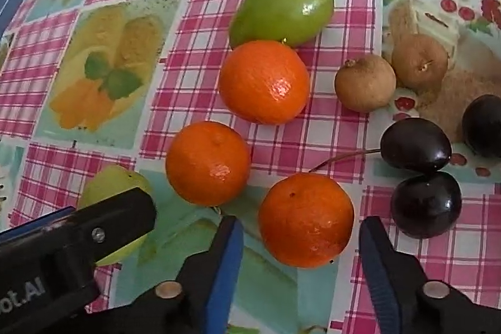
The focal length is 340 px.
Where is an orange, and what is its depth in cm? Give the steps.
Position in the image: (306, 216)
Opposite edges: (258, 220), (354, 220)
Span in pixels = 354 - 258 = 96 px
True span ~ 3.6 cm
Distance from the camera = focal length * true span / span in pixels = 340 * 3.6 / 96 = 12.8 cm
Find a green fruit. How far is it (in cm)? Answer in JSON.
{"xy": [288, 9], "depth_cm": 15.1}
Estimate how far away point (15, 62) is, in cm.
25.8
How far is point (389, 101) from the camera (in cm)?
14.6
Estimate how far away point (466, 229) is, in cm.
13.1
